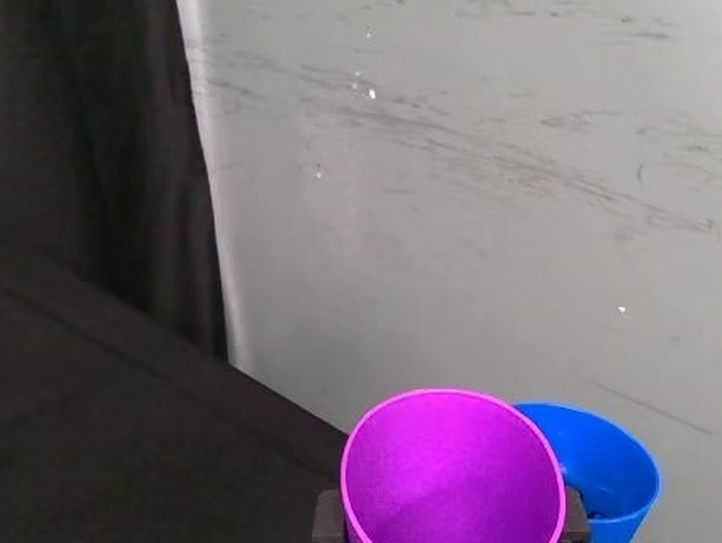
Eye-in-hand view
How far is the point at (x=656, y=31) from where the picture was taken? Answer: 48.9 cm
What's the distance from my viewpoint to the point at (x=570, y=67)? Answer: 54.4 cm
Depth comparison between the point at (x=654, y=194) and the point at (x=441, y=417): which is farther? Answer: The point at (x=654, y=194)
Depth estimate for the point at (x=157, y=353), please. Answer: 56.6 cm
